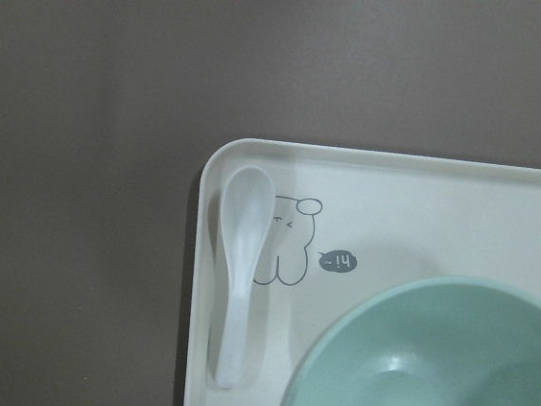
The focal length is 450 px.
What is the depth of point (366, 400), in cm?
20.0
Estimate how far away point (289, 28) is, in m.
0.321
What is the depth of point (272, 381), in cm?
30.7
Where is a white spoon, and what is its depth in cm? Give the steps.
Pixel: (247, 199)
Opposite edges: (230, 387), (250, 166)
Size in pixels = √((250 − 230)² + (387 − 166)²) = 222 px
True size ≈ 14.4 cm
Distance from the camera = focal length × true size / size in pixels = 450 × 14.4 / 222 = 29.2 cm
